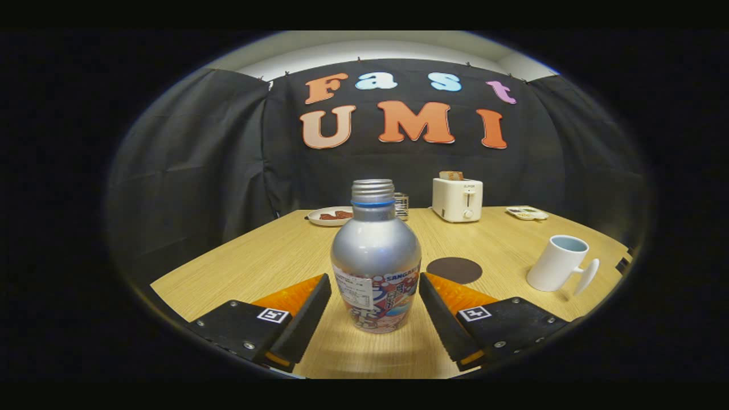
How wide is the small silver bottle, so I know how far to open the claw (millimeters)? 65 mm
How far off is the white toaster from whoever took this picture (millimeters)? 496 mm
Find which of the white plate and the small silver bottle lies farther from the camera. The white plate
